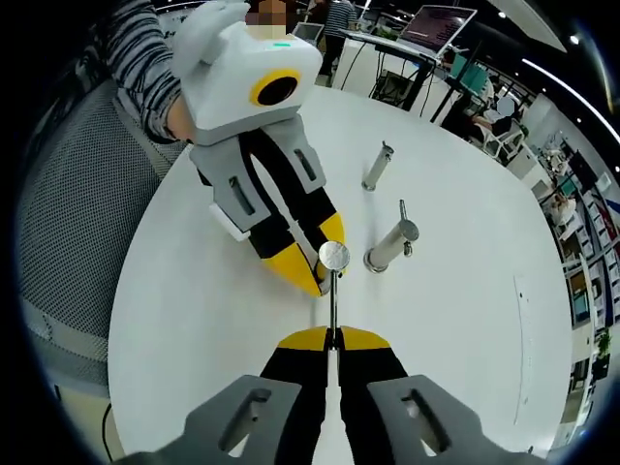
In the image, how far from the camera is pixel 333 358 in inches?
6.14

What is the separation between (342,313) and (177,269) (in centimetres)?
15.6

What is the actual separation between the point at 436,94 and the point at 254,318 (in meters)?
2.19

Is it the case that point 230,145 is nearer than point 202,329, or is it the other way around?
point 230,145

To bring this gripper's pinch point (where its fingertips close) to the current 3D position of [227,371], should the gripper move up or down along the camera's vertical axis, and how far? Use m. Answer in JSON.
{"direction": "down", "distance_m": 0.045}

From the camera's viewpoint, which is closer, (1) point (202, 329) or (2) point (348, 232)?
(1) point (202, 329)

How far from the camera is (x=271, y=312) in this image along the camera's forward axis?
0.519 feet

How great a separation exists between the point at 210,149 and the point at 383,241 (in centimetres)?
15.0

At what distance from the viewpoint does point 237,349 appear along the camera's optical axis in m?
0.14

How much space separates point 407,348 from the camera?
0.16m

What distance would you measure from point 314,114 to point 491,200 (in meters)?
0.42

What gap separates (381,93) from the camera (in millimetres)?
1896

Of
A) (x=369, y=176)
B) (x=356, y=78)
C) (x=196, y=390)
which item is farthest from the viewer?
(x=356, y=78)

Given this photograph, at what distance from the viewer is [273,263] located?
0.12 meters

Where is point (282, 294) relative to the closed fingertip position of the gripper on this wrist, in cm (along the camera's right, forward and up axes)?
(-3.8, 4.2, 1.3)

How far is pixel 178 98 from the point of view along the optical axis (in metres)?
0.09

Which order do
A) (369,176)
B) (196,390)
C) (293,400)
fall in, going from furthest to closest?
(369,176) > (196,390) > (293,400)

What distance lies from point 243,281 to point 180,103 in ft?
0.49

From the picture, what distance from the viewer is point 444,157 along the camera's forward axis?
359mm

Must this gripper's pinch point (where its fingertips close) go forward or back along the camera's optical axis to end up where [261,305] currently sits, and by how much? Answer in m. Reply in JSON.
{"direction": "forward", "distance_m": 0.033}

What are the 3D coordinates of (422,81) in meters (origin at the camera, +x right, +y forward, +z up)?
(0.371, 0.528, 0.574)

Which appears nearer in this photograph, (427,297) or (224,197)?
(224,197)

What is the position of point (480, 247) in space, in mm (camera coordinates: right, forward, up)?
(249, 253, -16)

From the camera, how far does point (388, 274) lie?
0.20m

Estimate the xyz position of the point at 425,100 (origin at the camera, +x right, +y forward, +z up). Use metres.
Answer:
(0.977, 1.444, 1.296)

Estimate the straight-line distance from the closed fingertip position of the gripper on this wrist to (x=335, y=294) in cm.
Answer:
2.6

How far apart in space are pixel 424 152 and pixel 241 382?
1.397 ft
